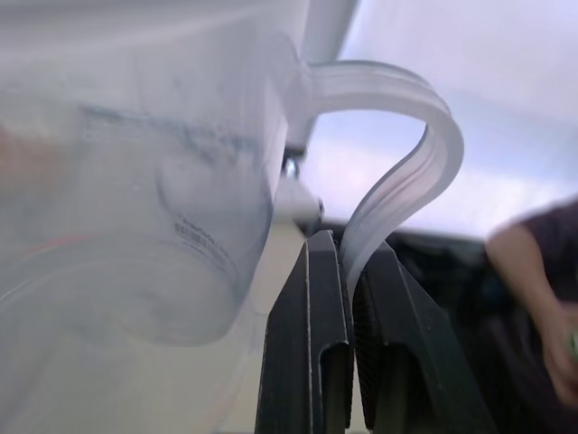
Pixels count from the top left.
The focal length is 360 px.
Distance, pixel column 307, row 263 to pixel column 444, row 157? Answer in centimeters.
3.4cm.
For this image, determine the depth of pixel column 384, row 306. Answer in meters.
0.064m.
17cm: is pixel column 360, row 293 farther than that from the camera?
No.
